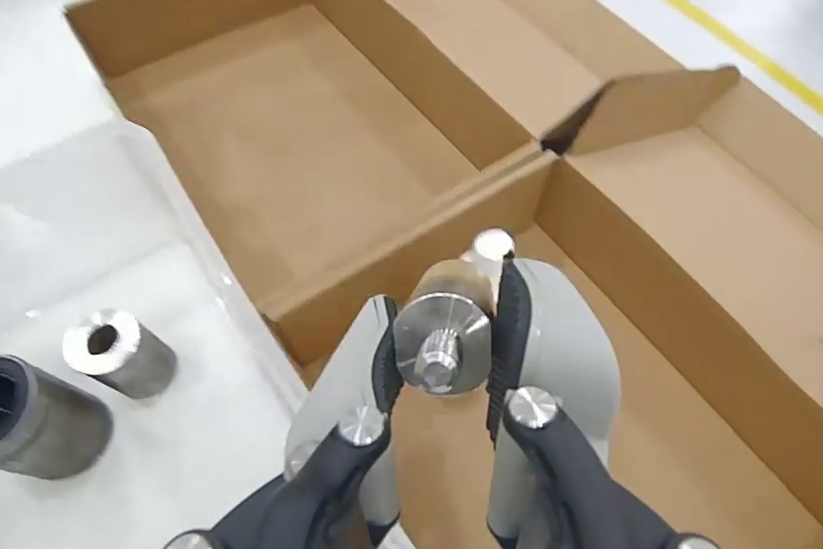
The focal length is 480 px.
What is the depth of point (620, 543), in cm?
6.7
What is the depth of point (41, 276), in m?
0.296
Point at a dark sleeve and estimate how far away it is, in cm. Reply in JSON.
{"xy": [21, 432], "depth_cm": 21.5}
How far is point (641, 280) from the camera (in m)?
0.313
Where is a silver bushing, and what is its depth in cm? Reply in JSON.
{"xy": [119, 359], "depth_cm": 25.1}
